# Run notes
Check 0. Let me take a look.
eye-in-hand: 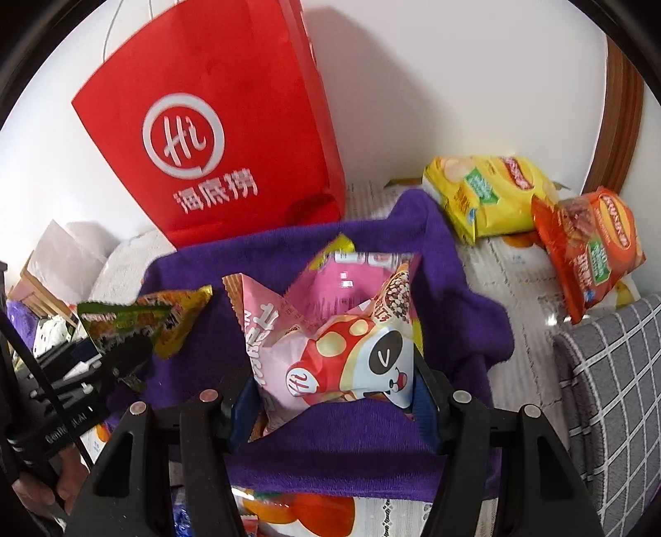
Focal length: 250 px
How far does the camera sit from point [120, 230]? 383 millimetres
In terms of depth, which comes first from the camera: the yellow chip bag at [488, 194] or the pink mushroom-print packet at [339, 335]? The pink mushroom-print packet
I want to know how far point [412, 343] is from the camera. 86 millimetres
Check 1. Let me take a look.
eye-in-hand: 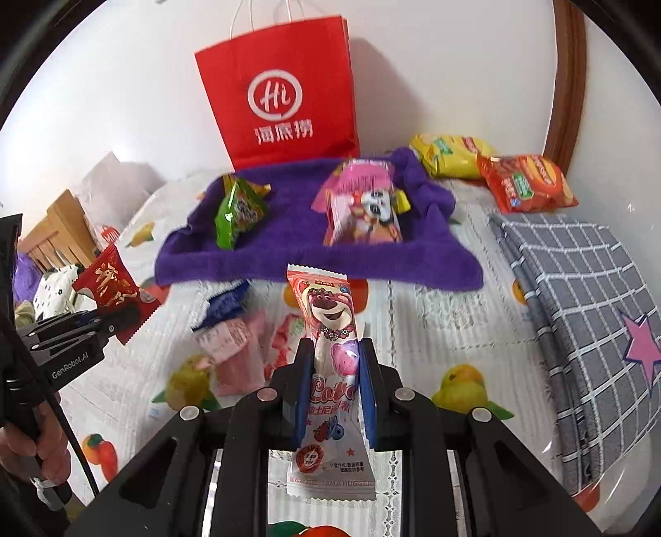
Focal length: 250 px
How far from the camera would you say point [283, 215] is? 335 millimetres
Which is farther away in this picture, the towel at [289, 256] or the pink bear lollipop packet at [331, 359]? The towel
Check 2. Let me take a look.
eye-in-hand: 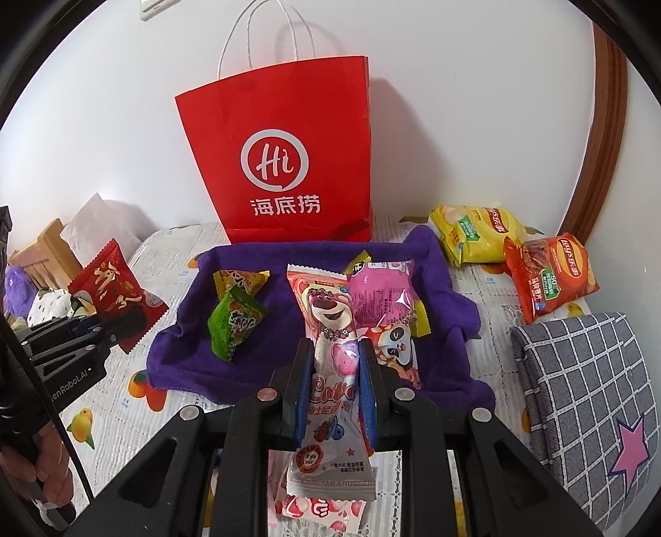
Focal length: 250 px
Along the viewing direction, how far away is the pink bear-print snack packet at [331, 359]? 104 millimetres
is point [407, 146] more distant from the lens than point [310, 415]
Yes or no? Yes
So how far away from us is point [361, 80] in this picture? 194 millimetres
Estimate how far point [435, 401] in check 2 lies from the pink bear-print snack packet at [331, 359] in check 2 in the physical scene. 142 millimetres
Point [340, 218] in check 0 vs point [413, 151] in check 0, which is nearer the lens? Point [340, 218] in check 0
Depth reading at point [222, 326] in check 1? 194 millimetres
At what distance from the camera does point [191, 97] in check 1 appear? 368 millimetres
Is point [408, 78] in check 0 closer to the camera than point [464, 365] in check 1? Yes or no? No
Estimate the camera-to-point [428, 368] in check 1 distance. 191 millimetres
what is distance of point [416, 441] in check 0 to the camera 138 millimetres
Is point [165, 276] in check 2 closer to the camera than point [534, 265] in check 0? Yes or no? No
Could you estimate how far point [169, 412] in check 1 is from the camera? 178 millimetres
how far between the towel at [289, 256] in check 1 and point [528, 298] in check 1 250 millimetres
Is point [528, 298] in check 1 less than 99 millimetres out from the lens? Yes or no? No
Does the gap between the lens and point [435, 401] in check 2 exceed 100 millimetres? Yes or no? Yes
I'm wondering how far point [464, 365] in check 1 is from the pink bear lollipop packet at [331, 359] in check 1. 143 millimetres
